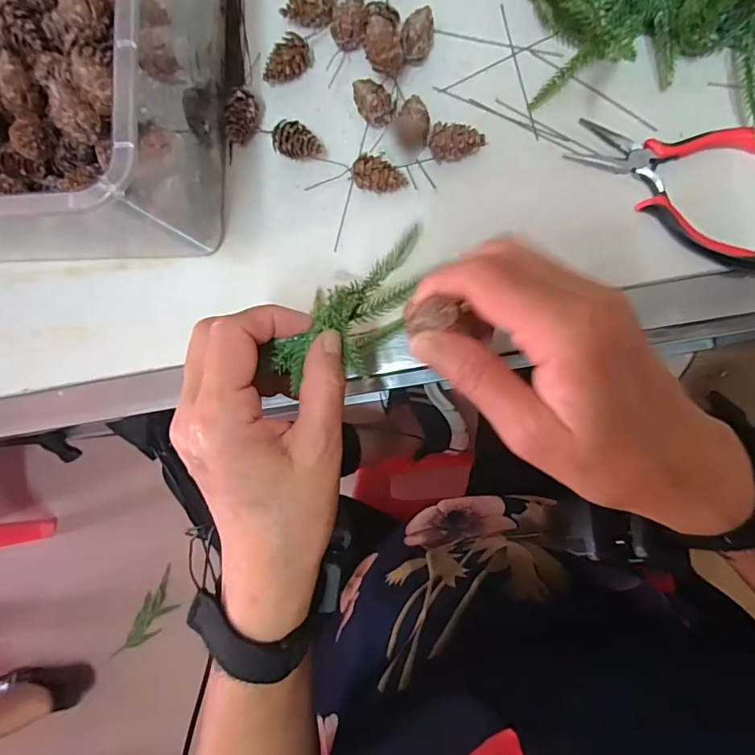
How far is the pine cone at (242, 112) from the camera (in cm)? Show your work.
Edge pixels: (242, 86), (242, 145)
True span ≈ 4.1 cm
Span in the image = 145 - 86 = 59 px
Focal length ≈ 490 px
Distance = focal length * true span / span in the image = 490 * 4.1 / 59 = 34.1 cm
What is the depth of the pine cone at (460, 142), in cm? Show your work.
Edge pixels: (427, 142), (486, 142)
True span ≈ 3.9 cm
Span in the image = 486 - 427 = 59 px
Distance = focal length * true span / span in the image = 490 * 3.9 / 59 = 32.4 cm
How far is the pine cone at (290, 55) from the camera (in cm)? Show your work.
Edge pixels: (264, 81), (306, 40)
True span ≈ 4.1 cm
Span in the image = sqrt((306 - 264)^2 + (81 - 40)^2) = 59 px
Distance = focal length * true span / span in the image = 490 * 4.1 / 59 = 34.1 cm
